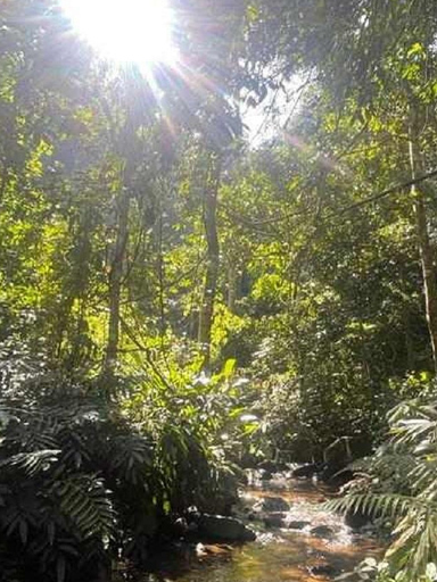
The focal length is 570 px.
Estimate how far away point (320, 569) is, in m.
4.49
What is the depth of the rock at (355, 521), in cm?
589.1
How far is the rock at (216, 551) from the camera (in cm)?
483.2
